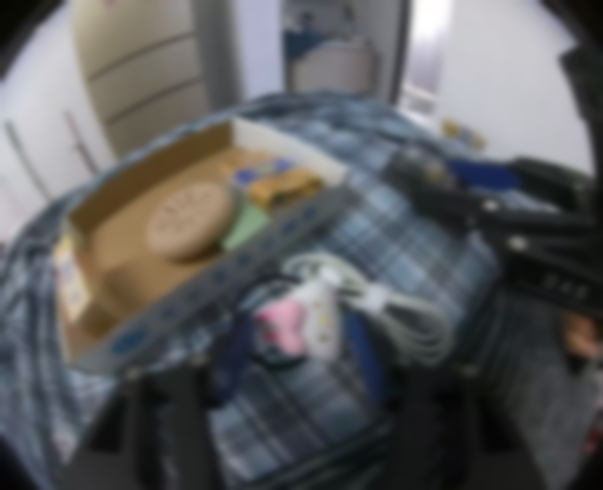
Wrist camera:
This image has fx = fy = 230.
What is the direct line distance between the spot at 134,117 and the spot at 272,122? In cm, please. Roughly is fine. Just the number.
88
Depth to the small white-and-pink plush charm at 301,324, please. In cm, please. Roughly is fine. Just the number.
11
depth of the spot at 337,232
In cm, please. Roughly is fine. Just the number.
18
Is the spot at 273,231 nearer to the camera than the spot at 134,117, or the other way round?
spot at 273,231
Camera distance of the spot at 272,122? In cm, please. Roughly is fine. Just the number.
31
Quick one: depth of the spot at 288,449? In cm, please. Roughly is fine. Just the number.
9
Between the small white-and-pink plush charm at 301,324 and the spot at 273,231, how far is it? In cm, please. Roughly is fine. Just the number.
6
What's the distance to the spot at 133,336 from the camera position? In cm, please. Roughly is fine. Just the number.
10
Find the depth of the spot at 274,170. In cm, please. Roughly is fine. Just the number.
19
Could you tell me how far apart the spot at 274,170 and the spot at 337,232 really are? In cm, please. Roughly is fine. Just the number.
7
